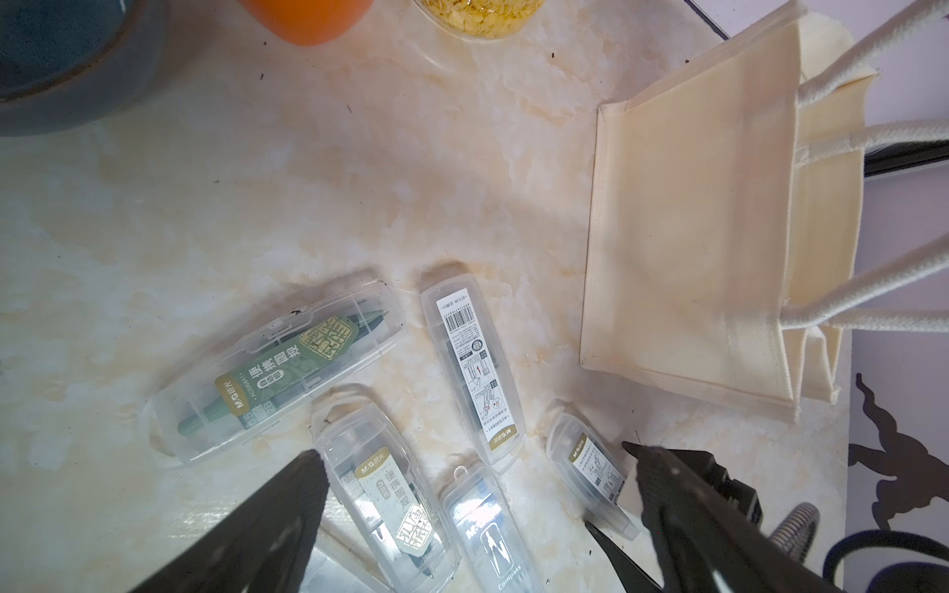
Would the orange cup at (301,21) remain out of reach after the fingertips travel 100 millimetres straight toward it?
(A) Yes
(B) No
(A) Yes
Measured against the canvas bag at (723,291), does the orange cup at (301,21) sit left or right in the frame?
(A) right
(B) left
(B) left
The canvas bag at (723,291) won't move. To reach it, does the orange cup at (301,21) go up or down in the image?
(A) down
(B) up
(A) down
